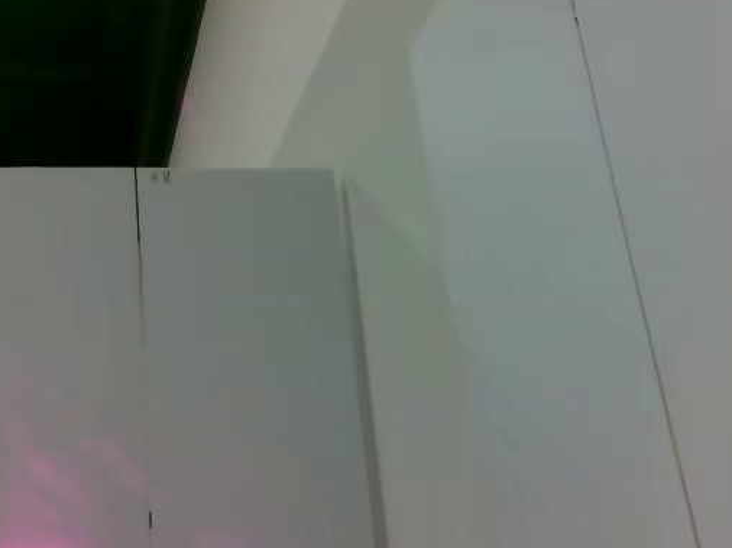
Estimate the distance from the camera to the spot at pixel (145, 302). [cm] 132 cm
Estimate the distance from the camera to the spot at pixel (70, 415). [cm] 124 cm
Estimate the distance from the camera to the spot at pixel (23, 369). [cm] 125 cm
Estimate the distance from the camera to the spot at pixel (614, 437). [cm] 77 cm
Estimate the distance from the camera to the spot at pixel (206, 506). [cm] 123 cm
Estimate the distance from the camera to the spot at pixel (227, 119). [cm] 220 cm
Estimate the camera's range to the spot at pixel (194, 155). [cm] 263 cm
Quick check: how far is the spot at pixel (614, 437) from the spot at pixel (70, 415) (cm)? 79 cm
